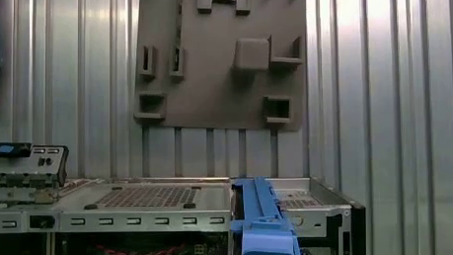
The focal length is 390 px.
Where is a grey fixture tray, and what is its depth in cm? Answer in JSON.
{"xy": [222, 27], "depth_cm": 48.4}
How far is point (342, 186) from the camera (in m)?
0.490
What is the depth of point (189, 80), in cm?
47.9
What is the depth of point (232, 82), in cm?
48.3
